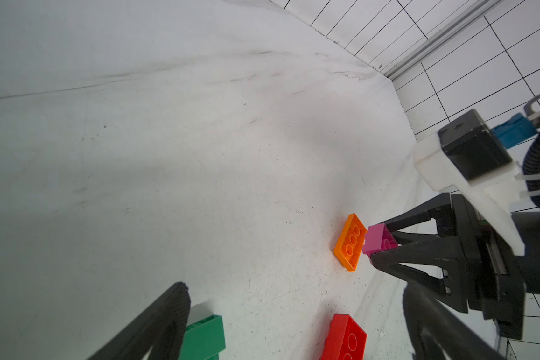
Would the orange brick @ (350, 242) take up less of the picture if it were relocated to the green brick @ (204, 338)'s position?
no
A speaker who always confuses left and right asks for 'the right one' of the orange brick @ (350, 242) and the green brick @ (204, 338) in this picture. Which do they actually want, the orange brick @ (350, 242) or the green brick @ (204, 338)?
the green brick
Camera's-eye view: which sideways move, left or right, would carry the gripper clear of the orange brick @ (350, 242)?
left
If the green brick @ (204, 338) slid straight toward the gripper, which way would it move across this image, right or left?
right
